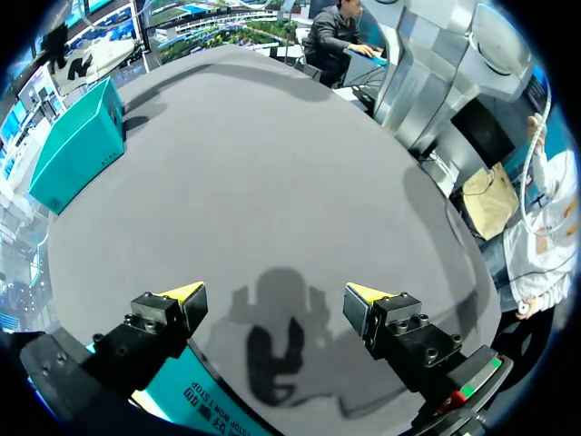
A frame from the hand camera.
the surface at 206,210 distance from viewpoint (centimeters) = 29.4
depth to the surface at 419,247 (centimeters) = 30.1
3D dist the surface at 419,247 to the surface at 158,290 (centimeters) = 46.1
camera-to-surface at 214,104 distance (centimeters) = 41.4
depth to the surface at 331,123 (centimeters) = 41.1
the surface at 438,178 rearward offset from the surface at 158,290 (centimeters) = 45.8
